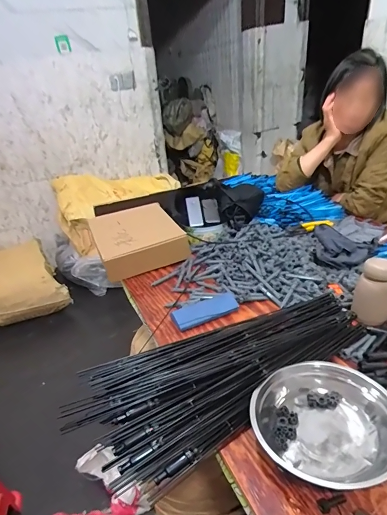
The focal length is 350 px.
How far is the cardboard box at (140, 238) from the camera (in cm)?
115.3
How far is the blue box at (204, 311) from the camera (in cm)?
84.9
